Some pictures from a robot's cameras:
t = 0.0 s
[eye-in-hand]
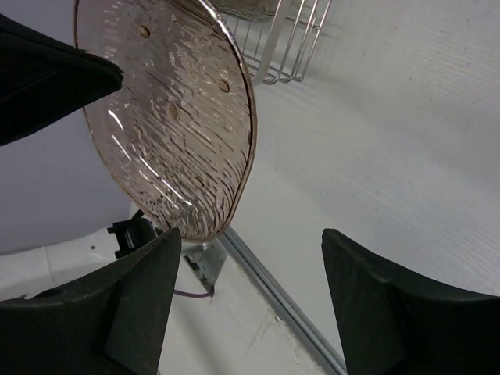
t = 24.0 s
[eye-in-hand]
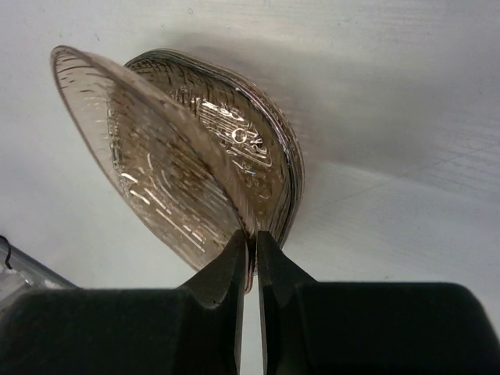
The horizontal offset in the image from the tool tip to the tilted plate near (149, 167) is 0.06m left.
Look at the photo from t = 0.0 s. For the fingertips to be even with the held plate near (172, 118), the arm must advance 0.08m.
